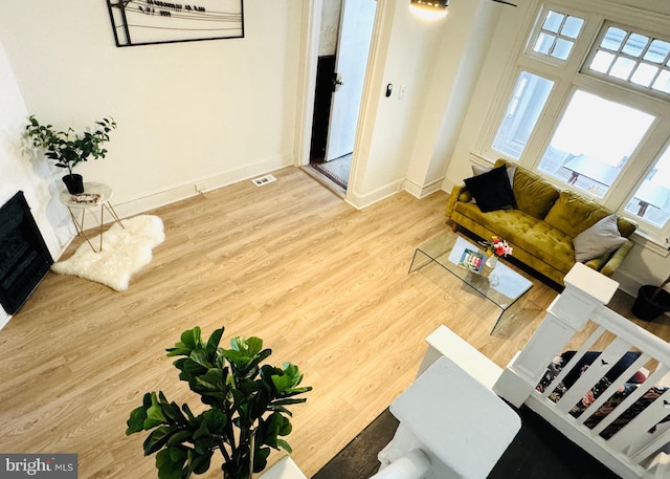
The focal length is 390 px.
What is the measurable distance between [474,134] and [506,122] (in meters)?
0.36

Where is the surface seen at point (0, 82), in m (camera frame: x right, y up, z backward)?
(-2.24, 1.05, -2.58)

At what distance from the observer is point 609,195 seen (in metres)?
3.71

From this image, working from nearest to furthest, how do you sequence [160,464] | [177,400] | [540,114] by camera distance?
[160,464]
[177,400]
[540,114]

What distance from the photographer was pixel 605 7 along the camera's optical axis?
3.24 meters

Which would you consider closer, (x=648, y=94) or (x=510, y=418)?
(x=510, y=418)

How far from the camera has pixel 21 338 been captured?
2.71m

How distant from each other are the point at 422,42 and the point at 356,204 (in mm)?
1767

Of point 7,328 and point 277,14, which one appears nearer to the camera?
point 7,328

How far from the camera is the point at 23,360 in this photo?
259cm

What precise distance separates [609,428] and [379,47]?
10.8ft

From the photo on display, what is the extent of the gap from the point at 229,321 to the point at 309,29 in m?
3.06

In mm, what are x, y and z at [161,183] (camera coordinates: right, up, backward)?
(-1771, 567, -3938)

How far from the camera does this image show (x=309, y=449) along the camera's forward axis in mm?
2330

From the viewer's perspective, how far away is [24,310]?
9.46 feet

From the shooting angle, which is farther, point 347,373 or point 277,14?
point 277,14

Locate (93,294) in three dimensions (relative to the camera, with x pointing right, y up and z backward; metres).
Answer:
(-1.93, -0.44, -3.08)

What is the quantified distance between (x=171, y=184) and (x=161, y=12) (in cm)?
158

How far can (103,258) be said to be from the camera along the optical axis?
10.9 feet

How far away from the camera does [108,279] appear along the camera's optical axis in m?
3.16

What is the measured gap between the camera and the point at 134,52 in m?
3.15

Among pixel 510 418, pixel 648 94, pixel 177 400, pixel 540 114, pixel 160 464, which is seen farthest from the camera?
pixel 540 114

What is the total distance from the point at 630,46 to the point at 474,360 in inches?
126
